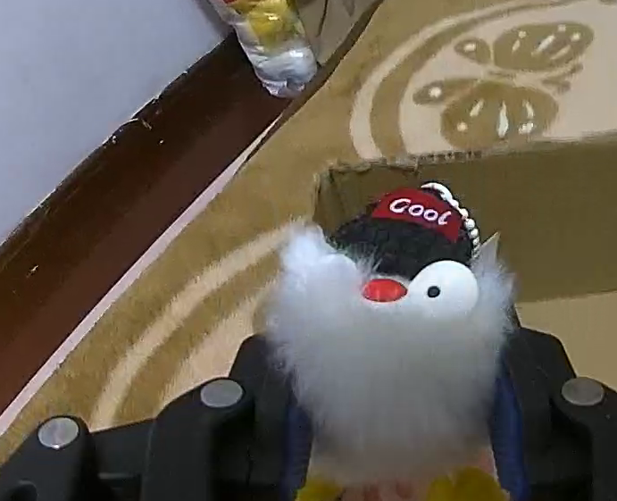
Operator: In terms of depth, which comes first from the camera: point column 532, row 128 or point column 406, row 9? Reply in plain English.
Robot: Of the two, point column 532, row 128 and point column 406, row 9, the one nearest the camera is point column 532, row 128.
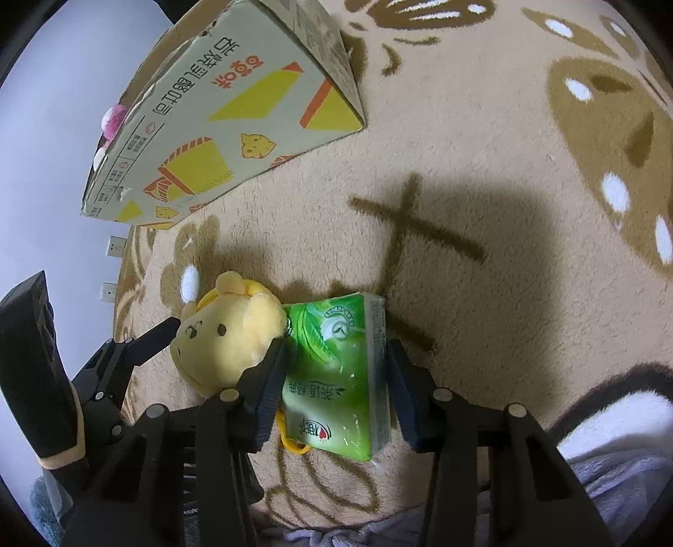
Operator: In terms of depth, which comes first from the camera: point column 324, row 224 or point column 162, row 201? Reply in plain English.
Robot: Of the two, point column 324, row 224 and point column 162, row 201, the one nearest the camera is point column 324, row 224.
